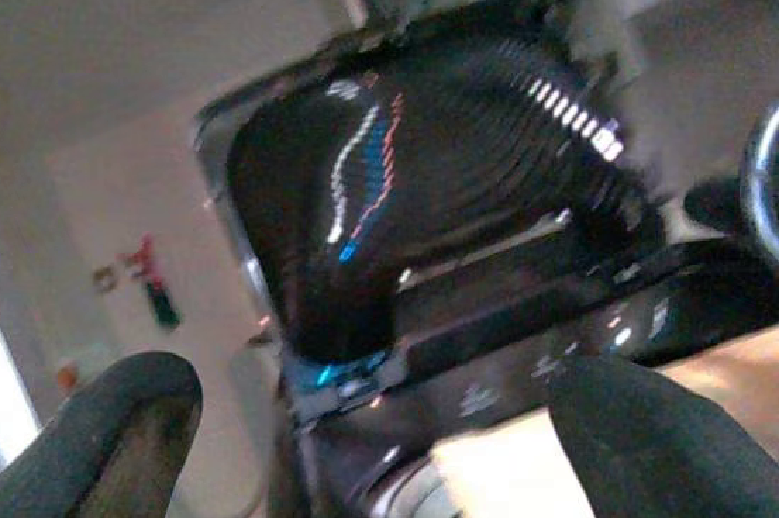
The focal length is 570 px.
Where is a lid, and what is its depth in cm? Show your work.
Position in the image: (399, 152)
Edge pixels: (242, 256), (585, 87)
Apparent size = sqrt((585 - 242)^2 + (256 - 87)^2) = 382 px
Physical size: about 46.9 cm
Distance = focal length * physical size / apparent size = 570 * 46.9 / 382 = 70.0 cm
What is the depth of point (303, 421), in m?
0.661
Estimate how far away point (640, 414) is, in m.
0.077
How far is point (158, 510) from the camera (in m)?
0.086
